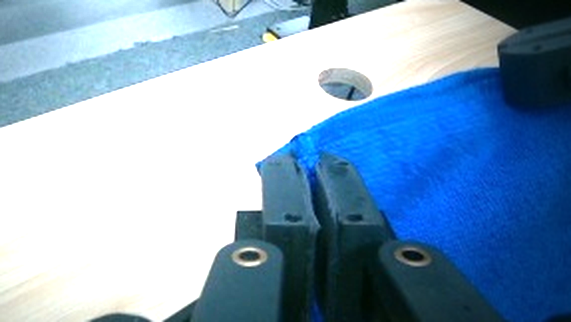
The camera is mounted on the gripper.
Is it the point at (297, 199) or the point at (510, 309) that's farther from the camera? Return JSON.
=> {"result": "point at (510, 309)"}
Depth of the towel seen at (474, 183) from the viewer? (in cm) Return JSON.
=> {"result_cm": 15.2}
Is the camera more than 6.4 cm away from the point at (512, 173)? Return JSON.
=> {"result": true}
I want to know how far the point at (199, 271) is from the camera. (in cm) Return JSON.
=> {"result_cm": 23.8}
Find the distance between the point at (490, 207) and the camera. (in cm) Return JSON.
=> {"result_cm": 14.9}
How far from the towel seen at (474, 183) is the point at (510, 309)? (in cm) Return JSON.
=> {"result_cm": 4.5}
